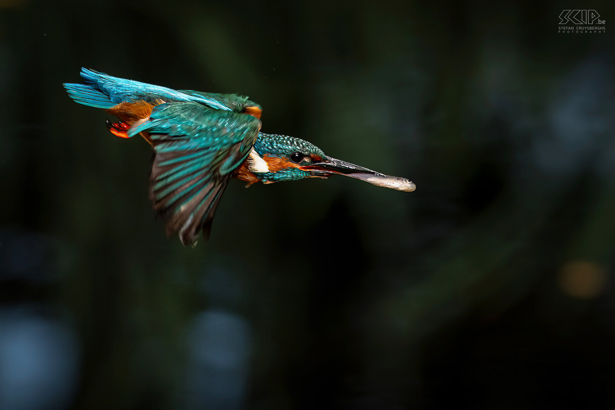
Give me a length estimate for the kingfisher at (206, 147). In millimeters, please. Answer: I'd put the kingfisher at (206, 147) at 170 millimeters.
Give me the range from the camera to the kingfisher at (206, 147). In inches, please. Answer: It's about 9.8 inches away.
